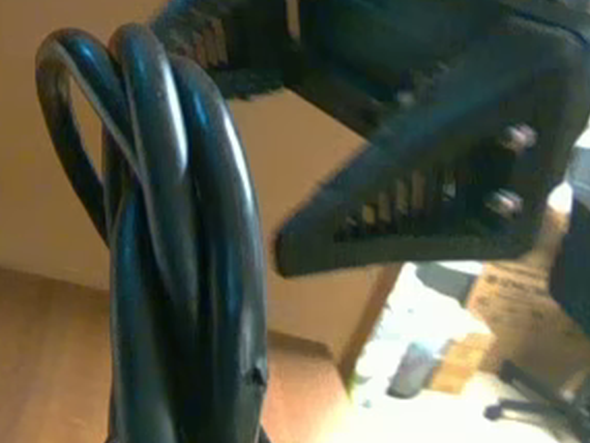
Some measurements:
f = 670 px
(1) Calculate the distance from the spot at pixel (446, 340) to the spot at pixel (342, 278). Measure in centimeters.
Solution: Approx. 170.6 centimeters
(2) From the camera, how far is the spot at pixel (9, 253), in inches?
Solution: Approx. 33.5 inches
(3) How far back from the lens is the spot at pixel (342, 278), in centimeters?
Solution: Approx. 93.0 centimeters
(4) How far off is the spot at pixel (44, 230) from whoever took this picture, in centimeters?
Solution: Approx. 84.5 centimeters
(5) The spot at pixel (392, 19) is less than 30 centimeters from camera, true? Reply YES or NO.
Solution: YES
